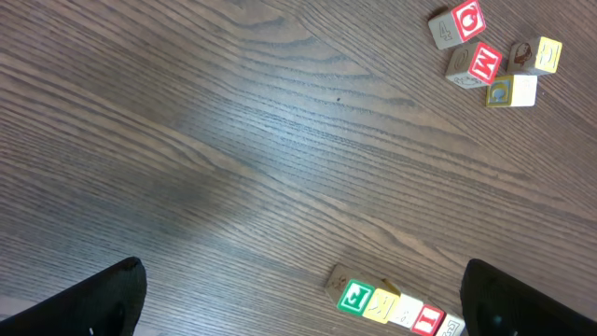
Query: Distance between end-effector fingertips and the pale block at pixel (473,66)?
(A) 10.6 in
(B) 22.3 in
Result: (A)
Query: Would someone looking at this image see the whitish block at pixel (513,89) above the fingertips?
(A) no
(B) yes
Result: (B)
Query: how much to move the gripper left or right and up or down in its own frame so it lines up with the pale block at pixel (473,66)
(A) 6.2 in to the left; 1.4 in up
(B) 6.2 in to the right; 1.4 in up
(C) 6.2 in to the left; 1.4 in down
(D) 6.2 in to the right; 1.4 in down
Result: (B)
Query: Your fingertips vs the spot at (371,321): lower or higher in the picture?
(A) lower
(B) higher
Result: (B)
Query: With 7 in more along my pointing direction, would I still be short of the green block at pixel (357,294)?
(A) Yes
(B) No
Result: (B)
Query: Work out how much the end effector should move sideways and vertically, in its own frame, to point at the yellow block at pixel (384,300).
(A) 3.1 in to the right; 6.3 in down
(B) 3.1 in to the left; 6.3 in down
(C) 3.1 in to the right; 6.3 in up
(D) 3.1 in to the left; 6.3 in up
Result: (A)
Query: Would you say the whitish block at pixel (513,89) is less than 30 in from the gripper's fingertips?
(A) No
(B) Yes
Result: (B)
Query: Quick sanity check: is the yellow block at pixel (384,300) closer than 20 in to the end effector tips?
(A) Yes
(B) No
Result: (A)
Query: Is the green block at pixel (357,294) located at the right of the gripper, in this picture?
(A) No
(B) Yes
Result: (B)
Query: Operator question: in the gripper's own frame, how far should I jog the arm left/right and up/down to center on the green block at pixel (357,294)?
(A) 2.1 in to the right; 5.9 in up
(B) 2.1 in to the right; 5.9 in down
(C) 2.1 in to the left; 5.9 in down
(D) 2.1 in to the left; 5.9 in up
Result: (B)
